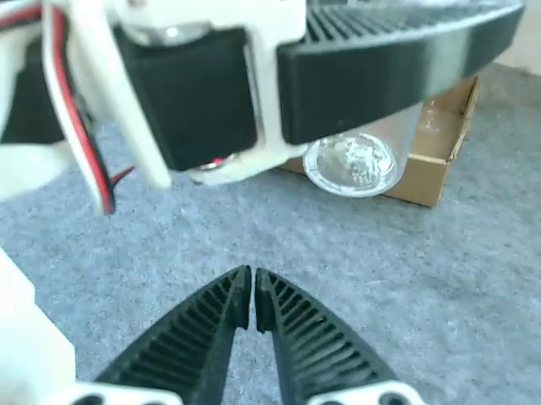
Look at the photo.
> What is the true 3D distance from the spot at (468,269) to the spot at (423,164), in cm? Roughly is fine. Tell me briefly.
From the spot at (468,269) to the spot at (423,164) it is 7 centimeters.
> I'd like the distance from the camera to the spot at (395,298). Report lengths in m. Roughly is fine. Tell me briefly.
The z-distance from the camera to the spot at (395,298) is 0.23 meters.
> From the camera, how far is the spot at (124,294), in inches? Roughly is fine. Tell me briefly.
The spot at (124,294) lies at roughly 10 inches from the camera.
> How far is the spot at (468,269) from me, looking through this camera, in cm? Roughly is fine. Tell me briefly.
The distance from the camera to the spot at (468,269) is 24 centimeters.
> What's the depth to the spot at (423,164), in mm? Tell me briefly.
The spot at (423,164) lies at roughly 252 millimeters from the camera.
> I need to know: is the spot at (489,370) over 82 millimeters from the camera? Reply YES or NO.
YES
